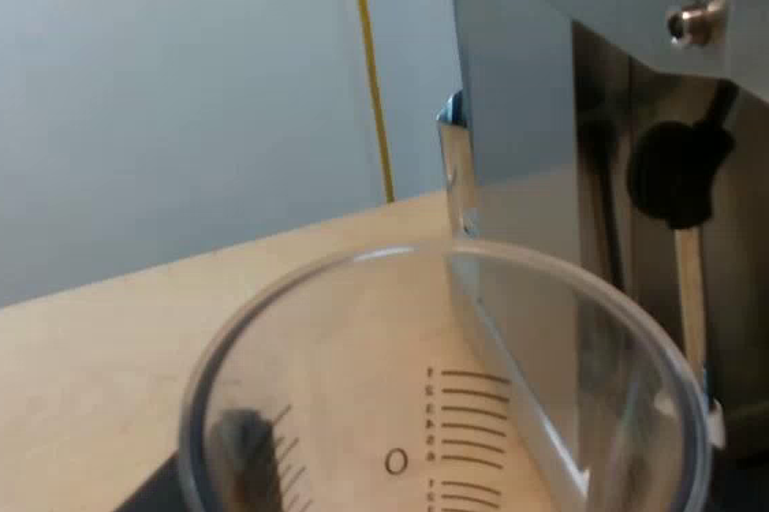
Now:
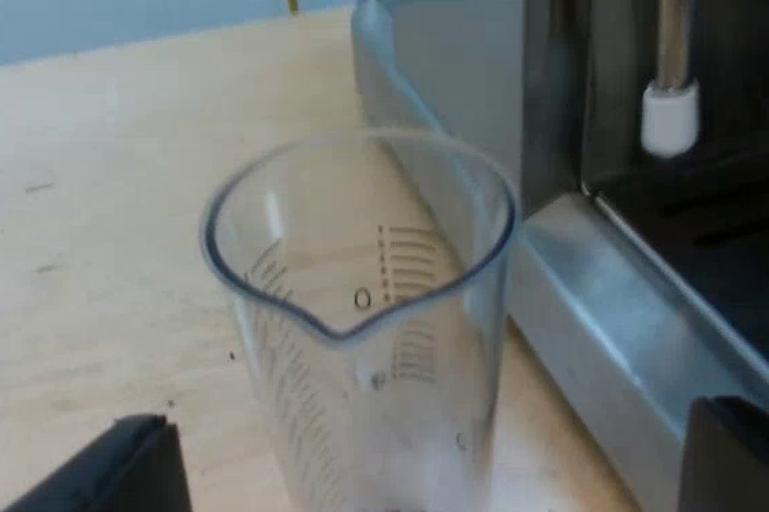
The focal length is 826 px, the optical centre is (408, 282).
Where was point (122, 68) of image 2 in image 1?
[253, 266]
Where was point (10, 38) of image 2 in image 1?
[136, 176]
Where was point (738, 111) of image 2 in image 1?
[761, 392]
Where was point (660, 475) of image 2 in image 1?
out of view
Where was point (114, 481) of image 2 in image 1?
on the gripper
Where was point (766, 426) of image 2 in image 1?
on the gripper
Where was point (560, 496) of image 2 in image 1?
out of view
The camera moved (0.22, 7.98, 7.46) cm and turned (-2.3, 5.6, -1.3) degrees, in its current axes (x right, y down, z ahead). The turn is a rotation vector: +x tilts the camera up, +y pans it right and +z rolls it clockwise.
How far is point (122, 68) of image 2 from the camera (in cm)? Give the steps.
Same point in image 1: (253, 266)
Lens distortion: small
Without the rotation = (253, 266) rotated by (2.3, -5.6, 1.3) degrees = (168, 227)
Shift in y = 227 - 68 = 159 px
Pixels from centre = 227 - 282 = -55 px
Depth = (focal length * move down - pixels from centre * move ahead) / shift = (826 * 7.98 - (-55) * 7.46) / 159 = (6591.48 - (-410.3)) / 159 = 7001.78 / 159 = 44.0 cm
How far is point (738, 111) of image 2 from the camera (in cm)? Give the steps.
Same point in image 1: (761, 392)
Lens distortion: small
Without the rotation = (761, 392) rotated by (2.3, -5.6, 1.3) degrees = (666, 362)
Shift in y = 362 - 111 = 251 px
Pixels from centre = 362 - 282 = 80 px
Depth = (focal length * move down - pixels from centre * move ahead) / shift = (826 * 7.98 - 80 * 7.46) / 251 = (6591.48 - 596.8) / 251 = 5994.68 / 251 = 23.9 cm
